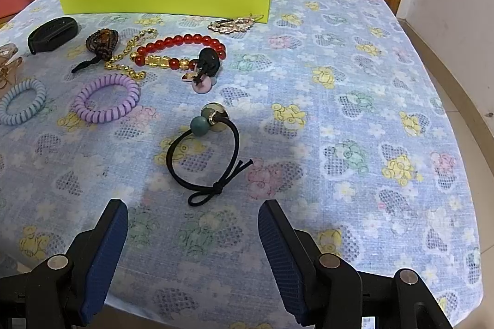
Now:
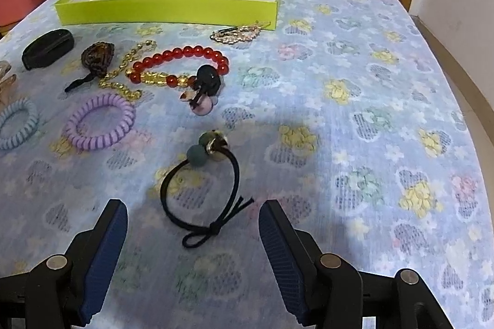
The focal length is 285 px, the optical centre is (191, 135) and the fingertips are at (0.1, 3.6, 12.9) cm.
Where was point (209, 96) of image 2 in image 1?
[209, 76]
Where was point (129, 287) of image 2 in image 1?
[139, 243]
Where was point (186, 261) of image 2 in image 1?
[192, 218]
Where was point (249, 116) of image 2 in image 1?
[245, 95]
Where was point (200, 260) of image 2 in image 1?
[204, 216]
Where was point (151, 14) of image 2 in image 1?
[151, 6]
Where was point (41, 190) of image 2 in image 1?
[50, 160]
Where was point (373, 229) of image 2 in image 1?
[359, 192]
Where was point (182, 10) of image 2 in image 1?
[180, 3]
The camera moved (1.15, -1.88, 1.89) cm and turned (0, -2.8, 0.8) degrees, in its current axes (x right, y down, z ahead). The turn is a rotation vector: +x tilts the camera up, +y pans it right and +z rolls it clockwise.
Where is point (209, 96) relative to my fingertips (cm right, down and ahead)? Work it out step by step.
In image 1: (209, 76)
Lens distortion: small
With the camera's turn undone = (209, 76) rotated by (0, 2.8, -0.8) degrees = (222, 75)
Disparity in y = 75 - 96 = -21 px
Pixels from centre = 75 - 135 = -60 px
Depth = (focal length * move down - pixels from centre * move ahead) / disparity = (285 * (-1.88) - (-60) * 1.89) / (-21) = (-535.8 - (-113.4)) / (-21) = -422.4 / (-21) = 20.1 cm
Right of the camera = (x - centre x) * depth / focal length = (209 - 191) * 20.1 / 285 = 1.3 cm
Down from the camera = (y - centre y) * depth / focal length = (96 - 135) * 20.1 / 285 = -2.8 cm
From the fingertips = (right, down, depth) - fingertips = (1.3, -2.8, 20.1) - (0.1, 3.6, 12.9) = (1.2, -6.4, 7.2) cm
If I closed now, would that point be between the fingertips? no
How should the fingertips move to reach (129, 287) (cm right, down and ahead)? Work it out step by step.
In image 1: (139, 243)
Lens distortion: too large to triangulate
Depth by eye: about 13.1 cm
Right of the camera: about -3.2 cm
Down from the camera: about 8.0 cm
From the fingertips = (right, down, depth) - fingertips = (-3.2, 8.0, 13.1) - (0.1, 3.6, 12.9) = (-3.3, 4.4, 0.2) cm
If I closed now, would that point be between the fingertips? no
